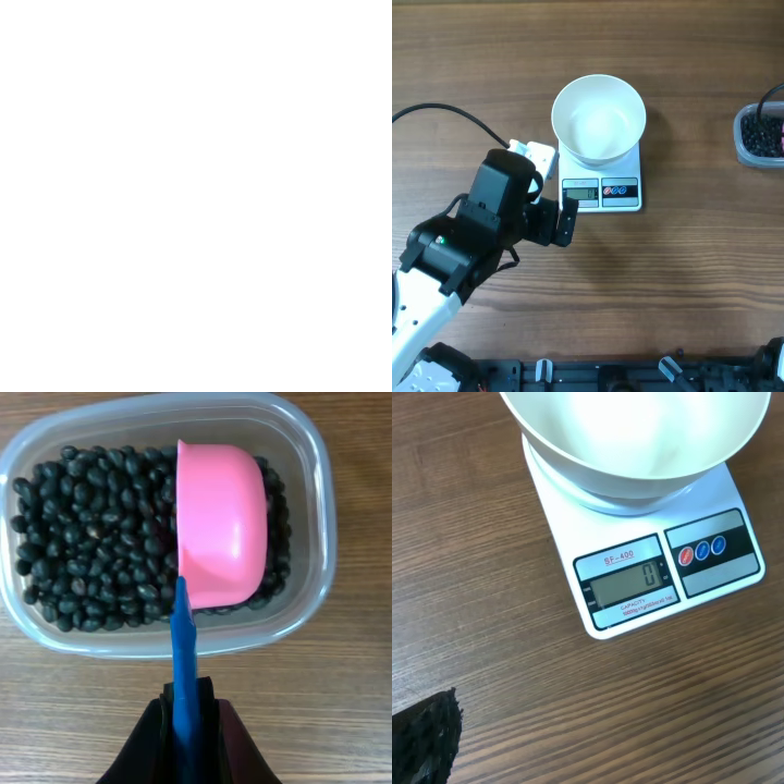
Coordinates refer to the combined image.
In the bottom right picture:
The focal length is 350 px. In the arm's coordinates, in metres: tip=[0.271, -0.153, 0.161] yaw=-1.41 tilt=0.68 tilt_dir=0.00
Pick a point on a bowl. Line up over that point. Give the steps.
Bowl: pixel (637, 437)
Where the gripper would land: (599, 684)
Gap right in the image ≈ 0.020 m
Gap up in the image ≈ 0.180 m
Image right, in the arm's axes = (cos(yaw), sin(yaw)) = (cos(-1.41), sin(-1.41)) = (0.160, -0.987)
Image up, in the arm's axes = (-sin(yaw), cos(yaw)) = (0.987, 0.160)
Move = gap right × image right + gap up × image up = 0.020 × (0.160, -0.987) + 0.180 × (0.987, 0.160) = (0.181, 0.009) m
New position = tip + move = (0.271, -0.153) + (0.181, 0.009) = (0.452, -0.144) m
Length of the move = √(0.181² + 0.009²) = 0.181 m
Lined up before the move (within 0.02 m)? 0.181 ≥ 0.02, so no
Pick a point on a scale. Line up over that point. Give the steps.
Scale: pixel (719, 555)
Where the gripper would land: (599, 684)
Gap right in the image ≈ 0.089 m
Gap up in the image ≈ 0.098 m
Image right, in the arm's axes = (cos(yaw), sin(yaw)) = (cos(-1.41), sin(-1.41)) = (0.160, -0.987)
Image up, in the arm's axes = (-sin(yaw), cos(yaw)) = (0.987, 0.160)
Move = gap right × image right + gap up × image up = 0.089 × (0.160, -0.987) + 0.098 × (0.987, 0.160) = (0.111, -0.072) m
New position = tip + move = (0.271, -0.153) + (0.111, -0.072) = (0.382, -0.225) m
Length of the move = √(0.111² + (-0.072)²) = 0.132 m
Lined up before the move (within 0.02 m)? 0.132 ≥ 0.02, so no
